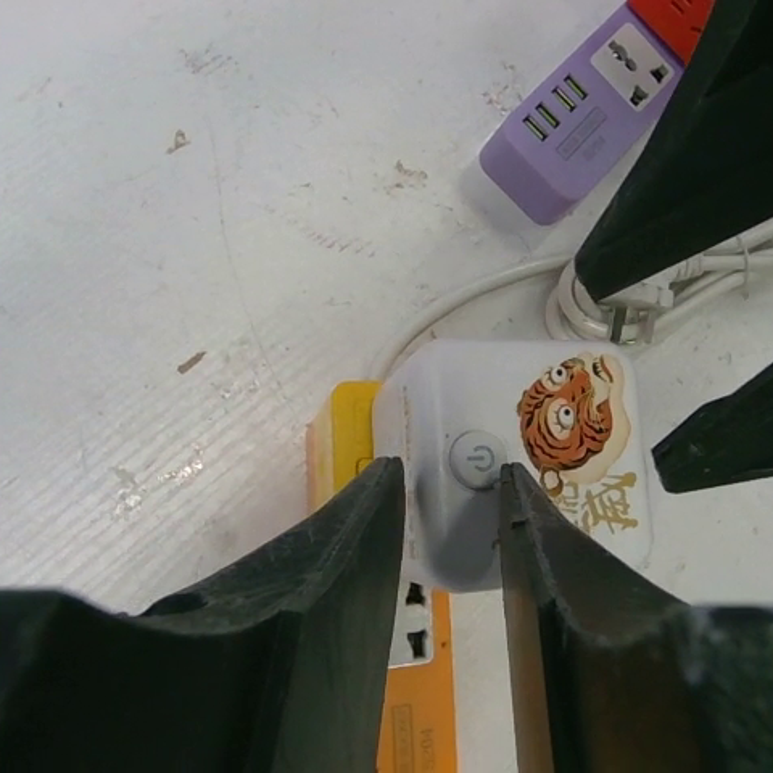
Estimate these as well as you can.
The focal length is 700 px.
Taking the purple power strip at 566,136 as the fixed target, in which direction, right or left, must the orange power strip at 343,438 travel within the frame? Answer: right
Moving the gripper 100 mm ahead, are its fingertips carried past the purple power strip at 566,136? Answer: no
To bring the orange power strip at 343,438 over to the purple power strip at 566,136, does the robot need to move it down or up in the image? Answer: up
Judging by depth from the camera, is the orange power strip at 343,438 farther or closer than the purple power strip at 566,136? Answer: closer
